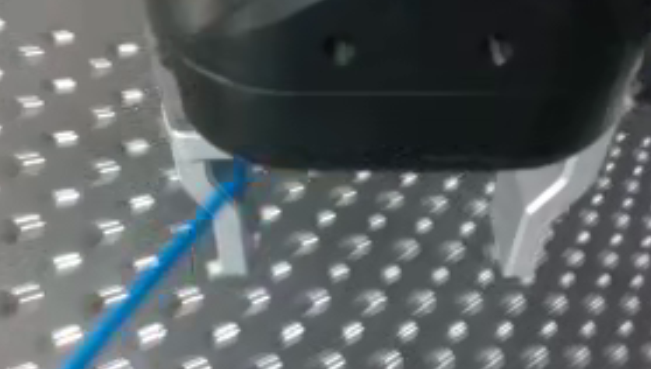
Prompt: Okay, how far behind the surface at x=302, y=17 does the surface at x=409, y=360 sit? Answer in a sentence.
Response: The depth gap between the surface at x=302, y=17 and the farther surface at x=409, y=360 is 13.4 centimeters.

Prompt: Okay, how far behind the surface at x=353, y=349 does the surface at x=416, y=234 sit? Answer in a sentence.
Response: The depth gap between the surface at x=353, y=349 and the farther surface at x=416, y=234 is 4.0 centimeters.

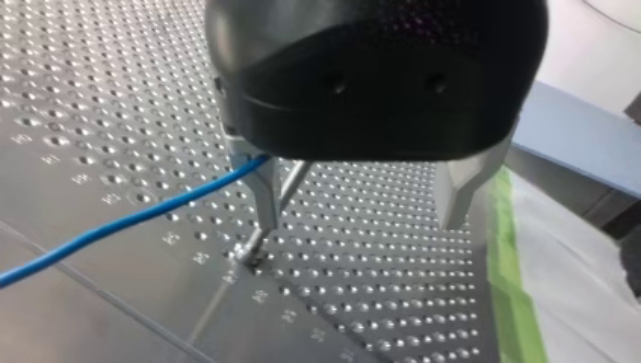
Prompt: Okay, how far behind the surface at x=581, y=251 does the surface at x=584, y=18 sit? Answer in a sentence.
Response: The depth gap between the surface at x=581, y=251 and the farther surface at x=584, y=18 is 48.7 centimeters.

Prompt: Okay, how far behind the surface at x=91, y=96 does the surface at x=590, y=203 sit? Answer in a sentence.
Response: The depth gap between the surface at x=91, y=96 and the farther surface at x=590, y=203 is 94.1 centimeters.

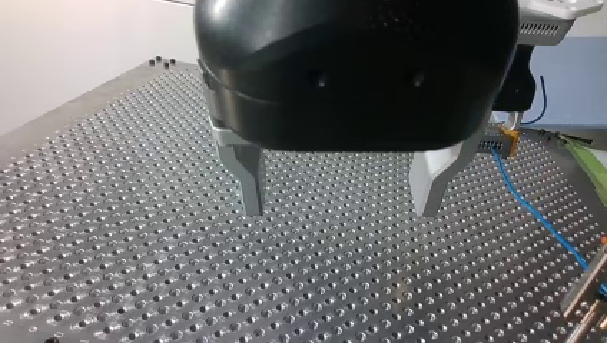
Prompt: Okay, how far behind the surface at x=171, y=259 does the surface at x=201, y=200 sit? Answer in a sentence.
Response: The depth gap between the surface at x=171, y=259 and the farther surface at x=201, y=200 is 8.0 centimeters.

